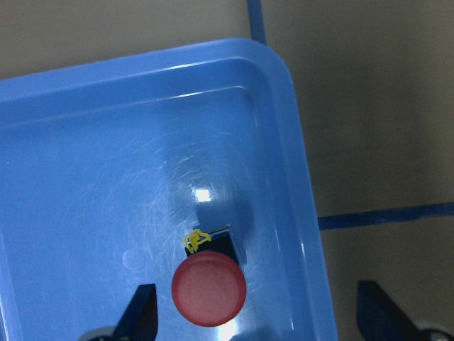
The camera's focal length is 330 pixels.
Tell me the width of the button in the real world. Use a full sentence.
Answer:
Edge to edge, the button spans 37 mm.
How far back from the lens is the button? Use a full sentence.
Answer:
The camera sees the button at a depth of 163 mm.
